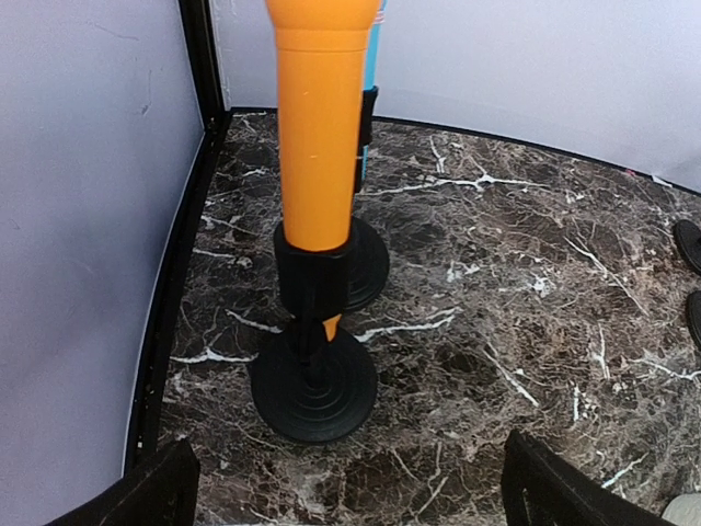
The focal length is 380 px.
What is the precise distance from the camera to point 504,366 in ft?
1.149

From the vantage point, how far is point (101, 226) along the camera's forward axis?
0.916 ft

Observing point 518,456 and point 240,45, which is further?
point 240,45

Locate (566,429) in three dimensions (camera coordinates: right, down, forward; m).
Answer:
(0.236, 0.172, 0.320)

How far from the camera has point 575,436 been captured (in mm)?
317

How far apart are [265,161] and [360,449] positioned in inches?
13.49

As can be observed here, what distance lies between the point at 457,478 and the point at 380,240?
250 millimetres

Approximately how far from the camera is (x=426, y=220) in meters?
0.428

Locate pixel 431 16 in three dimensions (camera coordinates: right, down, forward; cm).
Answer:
(11.1, -30.6, 38.6)

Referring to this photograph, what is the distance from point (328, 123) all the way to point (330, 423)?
247 mm

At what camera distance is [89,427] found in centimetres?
25.1

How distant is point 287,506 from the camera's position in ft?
0.899

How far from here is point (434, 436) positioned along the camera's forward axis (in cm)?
31.4

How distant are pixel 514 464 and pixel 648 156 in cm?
74.2

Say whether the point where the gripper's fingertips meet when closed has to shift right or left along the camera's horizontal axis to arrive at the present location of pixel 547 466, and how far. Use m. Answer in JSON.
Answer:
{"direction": "right", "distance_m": 0.045}

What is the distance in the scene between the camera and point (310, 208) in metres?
0.163

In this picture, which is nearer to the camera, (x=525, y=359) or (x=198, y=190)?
(x=525, y=359)

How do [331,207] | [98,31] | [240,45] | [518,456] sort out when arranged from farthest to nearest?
1. [240,45]
2. [98,31]
3. [331,207]
4. [518,456]

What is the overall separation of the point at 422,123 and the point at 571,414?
1.442 feet

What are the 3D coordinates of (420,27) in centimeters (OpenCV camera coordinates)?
(9.9, -29.7, 40.1)

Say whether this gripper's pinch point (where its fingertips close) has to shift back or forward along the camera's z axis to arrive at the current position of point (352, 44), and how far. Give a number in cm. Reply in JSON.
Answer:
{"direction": "forward", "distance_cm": 2.7}

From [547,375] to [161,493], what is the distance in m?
0.386

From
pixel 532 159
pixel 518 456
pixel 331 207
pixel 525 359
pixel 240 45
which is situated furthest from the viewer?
pixel 532 159

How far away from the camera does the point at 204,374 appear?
1.059 feet

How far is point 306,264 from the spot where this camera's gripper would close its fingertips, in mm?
103

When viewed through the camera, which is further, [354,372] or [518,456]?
[354,372]

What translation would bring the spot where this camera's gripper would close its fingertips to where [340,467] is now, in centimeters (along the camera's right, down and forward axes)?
(-0.4, 12.1, 20.3)
